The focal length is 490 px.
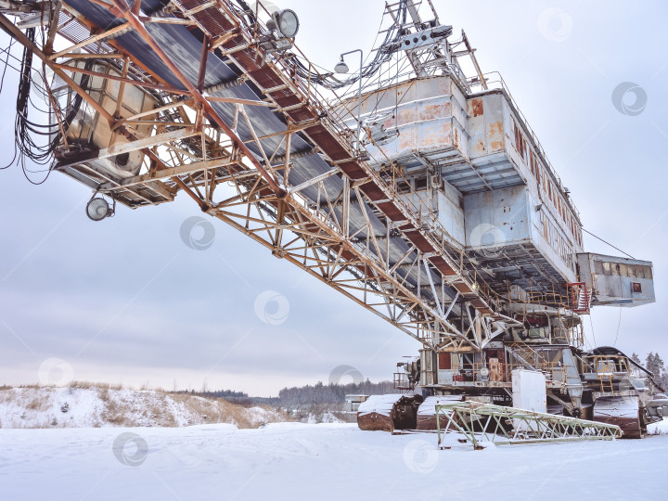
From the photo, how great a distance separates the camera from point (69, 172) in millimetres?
9313

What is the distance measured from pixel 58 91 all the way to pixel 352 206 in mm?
7808

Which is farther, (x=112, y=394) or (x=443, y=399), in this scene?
(x=112, y=394)

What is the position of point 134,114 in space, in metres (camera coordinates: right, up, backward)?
(-3.77, 2.57, -9.27)

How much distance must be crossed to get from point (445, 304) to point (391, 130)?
285 inches

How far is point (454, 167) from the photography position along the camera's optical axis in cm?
1900

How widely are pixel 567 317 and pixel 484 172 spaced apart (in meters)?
9.18

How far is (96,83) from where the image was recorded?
28.6 feet

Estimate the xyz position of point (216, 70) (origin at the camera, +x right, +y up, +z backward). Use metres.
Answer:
(-2.18, 3.34, -9.16)

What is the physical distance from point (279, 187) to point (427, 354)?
12.9 meters

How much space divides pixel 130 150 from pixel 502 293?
19.4 meters

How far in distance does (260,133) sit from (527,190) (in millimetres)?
12739

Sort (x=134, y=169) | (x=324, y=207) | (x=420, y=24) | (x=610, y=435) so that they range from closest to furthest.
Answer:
(x=134, y=169)
(x=324, y=207)
(x=610, y=435)
(x=420, y=24)

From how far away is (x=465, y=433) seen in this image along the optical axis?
12.4 metres

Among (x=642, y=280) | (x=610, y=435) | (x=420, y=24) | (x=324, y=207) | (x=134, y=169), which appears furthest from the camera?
(x=642, y=280)

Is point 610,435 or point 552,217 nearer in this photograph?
point 610,435

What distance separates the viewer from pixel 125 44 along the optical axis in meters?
8.41

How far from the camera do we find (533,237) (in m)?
19.0

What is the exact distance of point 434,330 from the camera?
1837 cm

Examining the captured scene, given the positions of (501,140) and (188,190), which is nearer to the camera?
(188,190)

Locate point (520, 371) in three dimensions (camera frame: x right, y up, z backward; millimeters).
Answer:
(6286, -4092, -16841)

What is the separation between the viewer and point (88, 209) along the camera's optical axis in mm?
10210

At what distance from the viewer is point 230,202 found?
11.3 meters
